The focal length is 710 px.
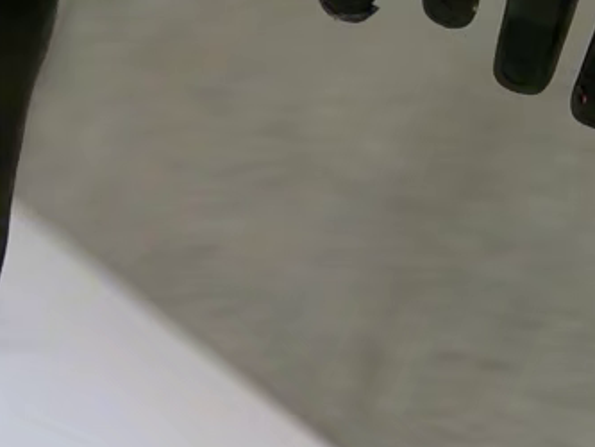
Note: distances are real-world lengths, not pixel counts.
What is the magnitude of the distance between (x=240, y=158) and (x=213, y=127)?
0.05 metres

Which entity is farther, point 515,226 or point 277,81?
point 277,81

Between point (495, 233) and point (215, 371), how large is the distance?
1.098ft

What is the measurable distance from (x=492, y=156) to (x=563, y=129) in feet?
0.22

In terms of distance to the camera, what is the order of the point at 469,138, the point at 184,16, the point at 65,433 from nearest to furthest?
the point at 65,433 → the point at 469,138 → the point at 184,16

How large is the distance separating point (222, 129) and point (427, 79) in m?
0.24

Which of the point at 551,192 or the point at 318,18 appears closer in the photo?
the point at 551,192

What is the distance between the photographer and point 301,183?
76.0 centimetres

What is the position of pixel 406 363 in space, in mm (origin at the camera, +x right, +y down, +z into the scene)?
(109, 140, 693)

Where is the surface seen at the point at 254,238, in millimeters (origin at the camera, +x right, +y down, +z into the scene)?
(-47, 18, 783)

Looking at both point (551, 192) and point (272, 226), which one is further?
point (272, 226)

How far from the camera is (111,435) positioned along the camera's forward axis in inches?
23.29

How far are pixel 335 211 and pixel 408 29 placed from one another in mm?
197

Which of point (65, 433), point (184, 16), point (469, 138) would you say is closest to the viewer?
point (65, 433)

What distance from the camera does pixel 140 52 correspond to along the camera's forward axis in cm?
87.7

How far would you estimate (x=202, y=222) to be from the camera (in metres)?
0.82

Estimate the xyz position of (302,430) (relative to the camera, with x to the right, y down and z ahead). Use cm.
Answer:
(0.6, 21.8, 73.1)

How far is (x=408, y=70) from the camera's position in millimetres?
710

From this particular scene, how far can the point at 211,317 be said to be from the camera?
80.5 cm

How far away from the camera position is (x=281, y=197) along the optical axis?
2.528 feet

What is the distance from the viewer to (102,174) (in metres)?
0.89

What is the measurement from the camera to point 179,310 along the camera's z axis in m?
0.83

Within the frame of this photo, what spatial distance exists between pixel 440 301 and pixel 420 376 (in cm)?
7.7
